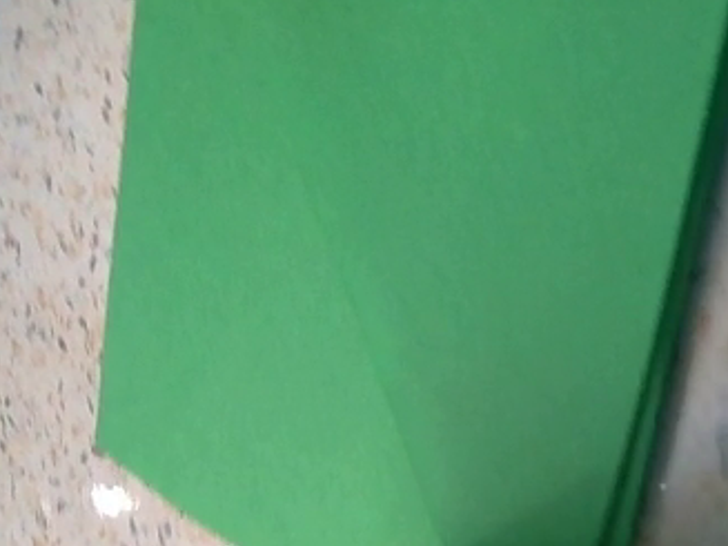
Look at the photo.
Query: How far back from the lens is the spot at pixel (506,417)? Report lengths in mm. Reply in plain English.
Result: Estimated at 87 mm.
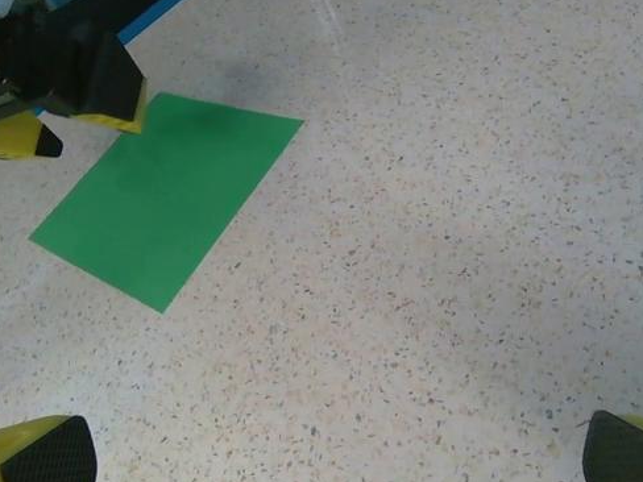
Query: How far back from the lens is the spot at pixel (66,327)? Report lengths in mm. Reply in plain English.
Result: Estimated at 395 mm.
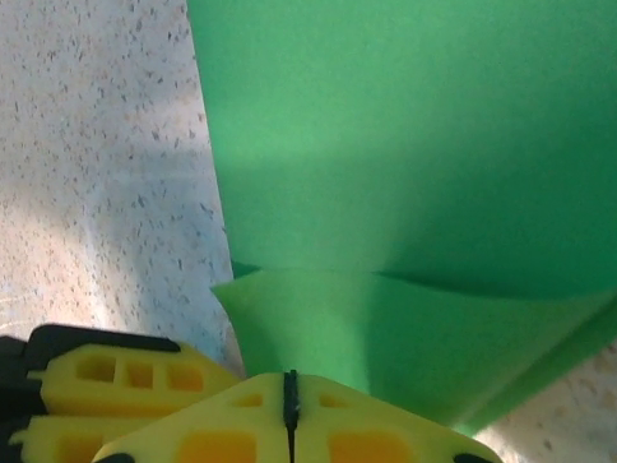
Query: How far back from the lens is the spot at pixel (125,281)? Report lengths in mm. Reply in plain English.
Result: Estimated at 192 mm.
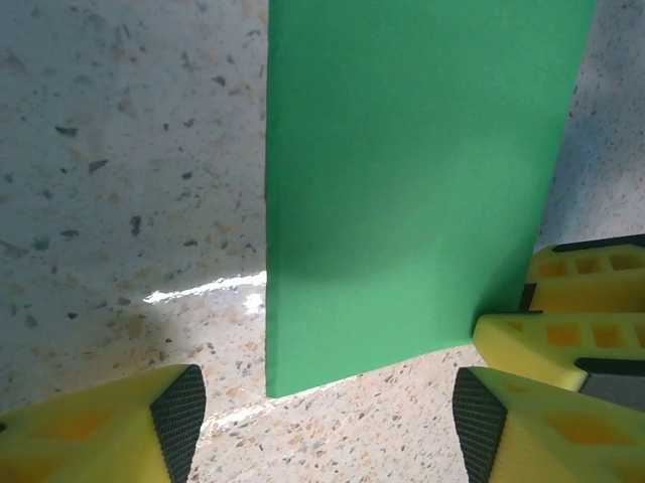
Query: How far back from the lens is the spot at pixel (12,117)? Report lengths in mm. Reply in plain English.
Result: Estimated at 66 mm.
